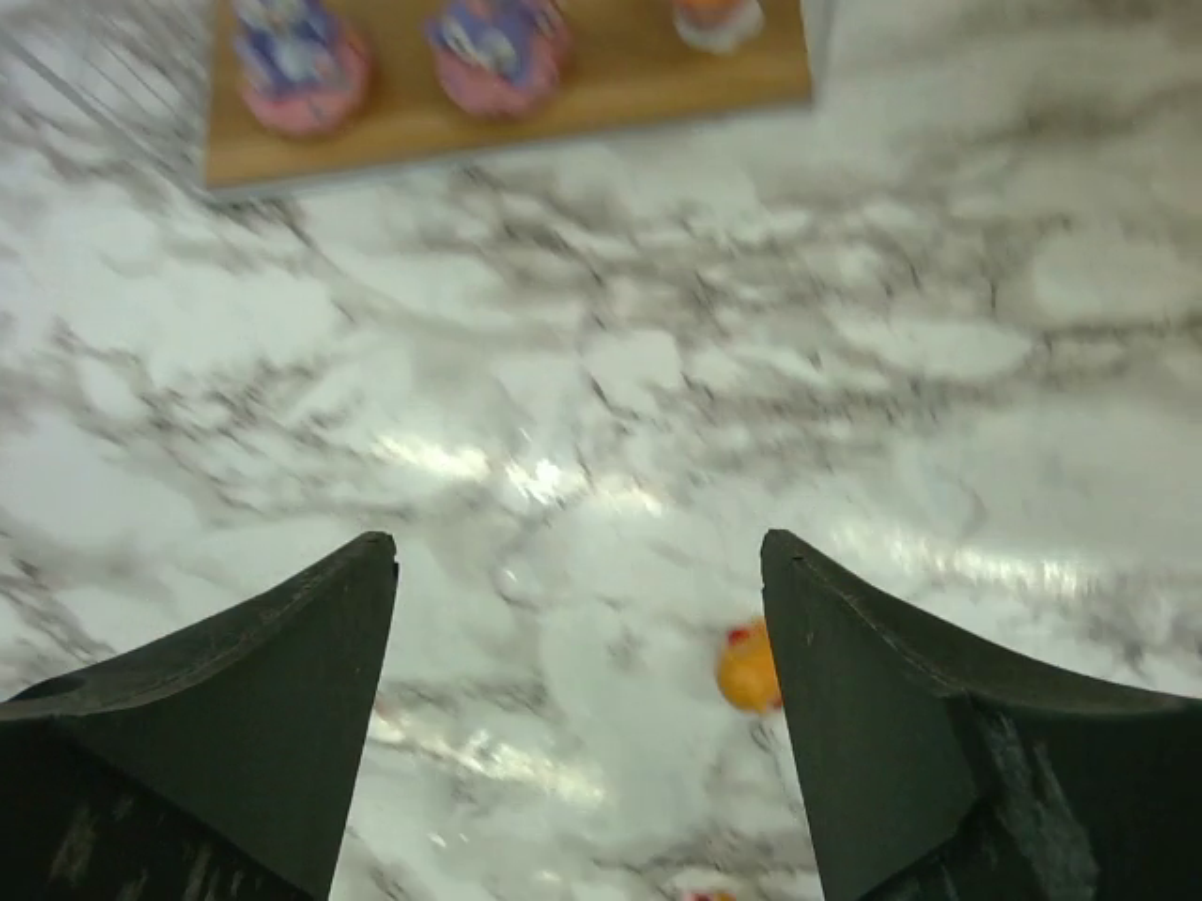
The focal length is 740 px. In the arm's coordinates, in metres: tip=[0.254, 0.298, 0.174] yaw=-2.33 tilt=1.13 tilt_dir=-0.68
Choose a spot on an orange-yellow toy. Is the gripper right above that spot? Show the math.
Orange-yellow toy: at (748, 684)
Spot straight below the gripper: (659, 599)
Offset right in the image ≈ 0.033 m
Offset up in the image ≈ -0.031 m
Image right, in the arm's axes = (cos(yaw), sin(yaw)) = (cos(-2.33), sin(-2.33)) = (-0.688, -0.725)
Image up, in the arm's axes = (-sin(yaw), cos(yaw)) = (0.725, -0.688)
Move = offset right × image right + offset up × image up = 0.033 × (-0.688, -0.725) + (-0.031) × (0.725, -0.688) = (-0.045, -0.003) m
Target = tip + move = (0.254, 0.298) + (-0.045, -0.003) = (0.209, 0.295) m
Distance to move = √((-0.045)² + (-0.003)²) = 0.045 m
Lined up (within 0.02 m)? 0.045 ≥ 0.02, so no
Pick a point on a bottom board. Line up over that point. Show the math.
Bottom board: at (635, 76)
Spot straight below the gripper: (659, 599)
Offset right in the image ≈ 0.000 m
Offset up in the image ≈ 0.228 m
Image right, in the arm's axes = (cos(yaw), sin(yaw)) = (cos(-2.33), sin(-2.33)) = (-0.688, -0.725)
Image up, in the arm's axes = (-sin(yaw), cos(yaw)) = (0.725, -0.688)
Move = offset right × image right + offset up × image up = 0.000 × (-0.688, -0.725) + 0.228 × (0.725, -0.688) = (0.165, -0.157) m
Target = tip + move = (0.254, 0.298) + (0.165, -0.157) = (0.419, 0.141) m
Distance to move = √(0.165² + (-0.157)²) = 0.228 m
Lined up before moving (within 0.02 m)? 0.228 ≥ 0.02, so no
